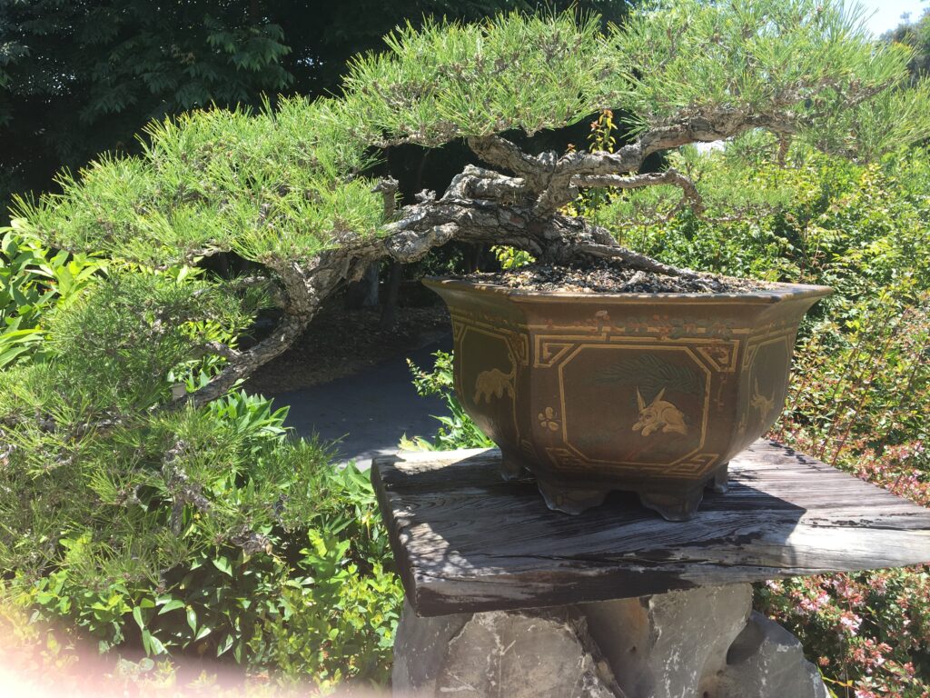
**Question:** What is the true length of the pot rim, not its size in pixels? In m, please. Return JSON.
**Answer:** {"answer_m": 0.431}

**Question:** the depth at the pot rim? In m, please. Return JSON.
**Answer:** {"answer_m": 1.062}

